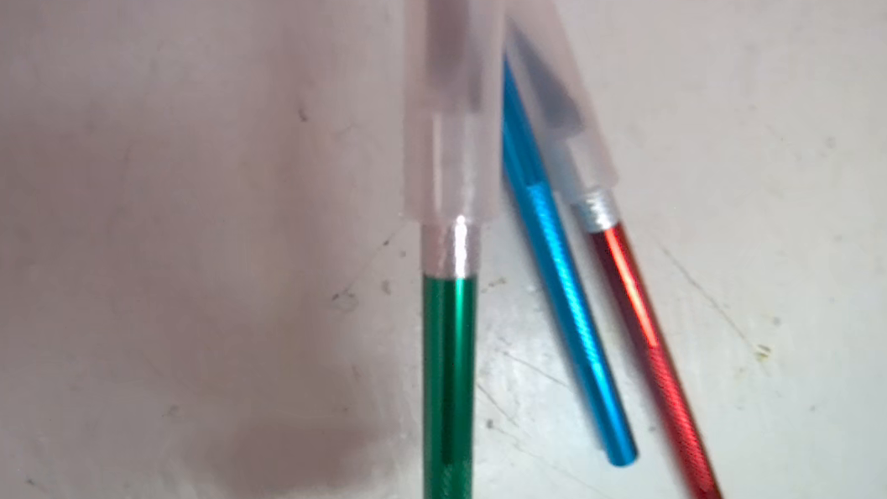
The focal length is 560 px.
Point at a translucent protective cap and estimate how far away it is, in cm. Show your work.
Location: (553, 89)
Edge pixels: (524, 102), (582, 81)
Size in pixels = √((582 − 524)² + (102 − 81)²) = 62 px
True size ≈ 1.2 cm
Depth = focal length × true size ÷ size in pixels = 560 × 1.2 ÷ 62 = 10.8 cm
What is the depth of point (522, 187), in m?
0.114
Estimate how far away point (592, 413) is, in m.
0.132
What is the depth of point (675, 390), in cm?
12.9
